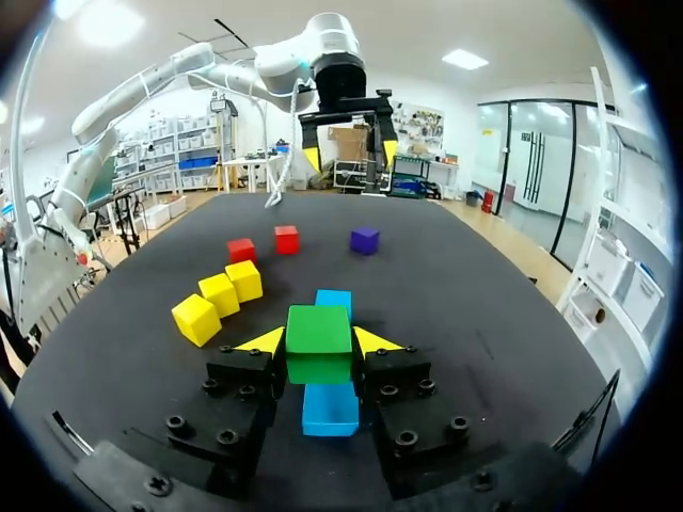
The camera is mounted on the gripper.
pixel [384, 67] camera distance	3.23 m
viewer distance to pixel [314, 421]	0.09 m
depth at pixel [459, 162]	3.98 m
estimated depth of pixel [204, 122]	3.47 m
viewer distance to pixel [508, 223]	3.03 m
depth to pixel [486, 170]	3.64 m
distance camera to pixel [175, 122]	3.40 m
